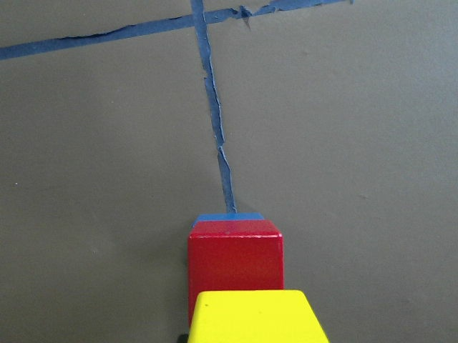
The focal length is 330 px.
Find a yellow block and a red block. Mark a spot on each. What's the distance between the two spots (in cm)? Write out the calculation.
Yellow block: pixel (253, 319), depth ≈ 13.4 cm
Red block: pixel (235, 256), depth ≈ 17.0 cm
Difference in the image plane ≈ 1.8 cm
Depth difference = 17.0 − 13.4 = 3.6 cm
Total distance = √(difference in the image plane² + depth difference²) = √(1.8² + 3.6²) = 4.0 cm
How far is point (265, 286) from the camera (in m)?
0.170
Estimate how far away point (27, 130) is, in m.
0.267
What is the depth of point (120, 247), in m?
0.268
